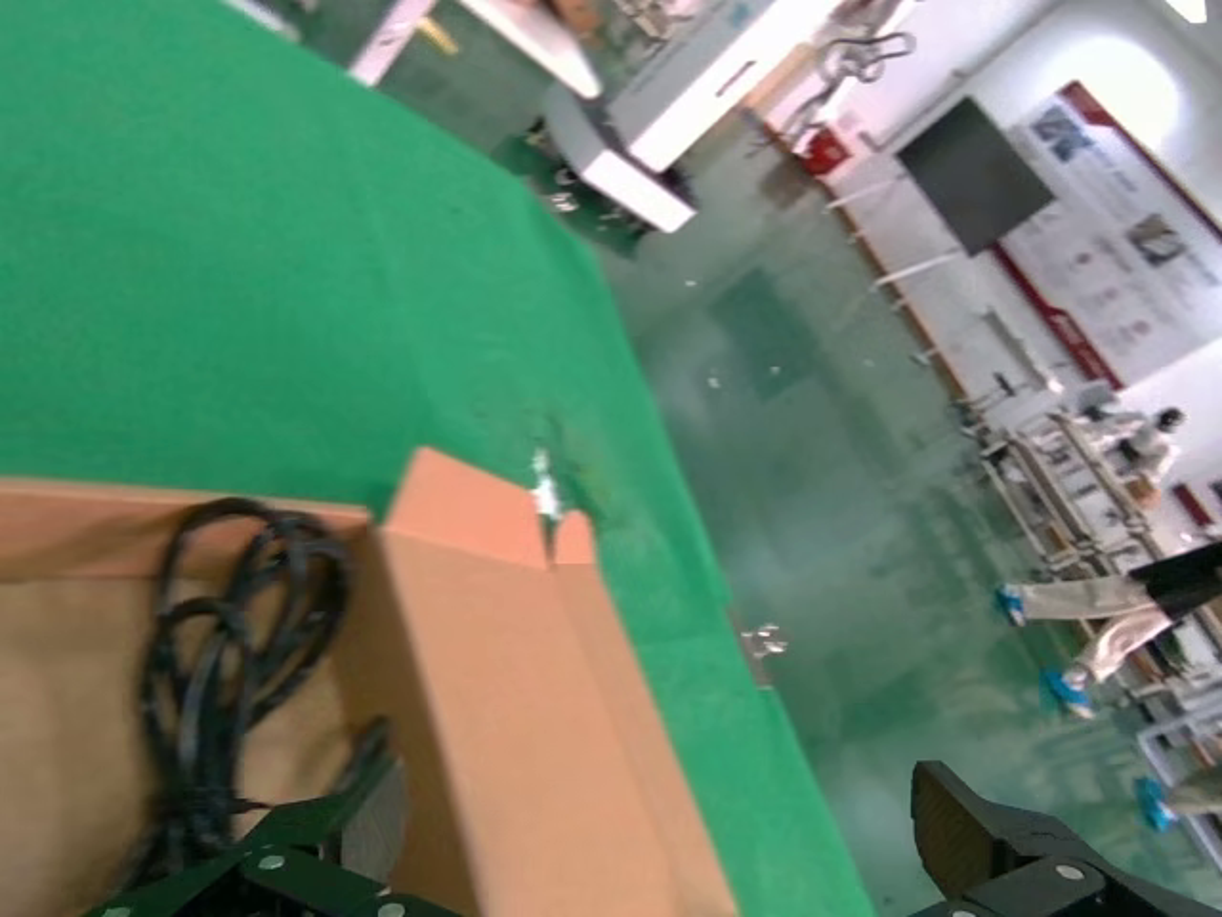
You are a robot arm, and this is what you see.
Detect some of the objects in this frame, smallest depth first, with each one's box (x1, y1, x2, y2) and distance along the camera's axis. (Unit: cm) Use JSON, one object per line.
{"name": "black cable", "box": [122, 499, 351, 888], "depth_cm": 26.3}
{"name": "cardboard box", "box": [0, 451, 737, 917], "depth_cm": 36.0}
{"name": "white poster board", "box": [995, 84, 1222, 390], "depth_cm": 569.2}

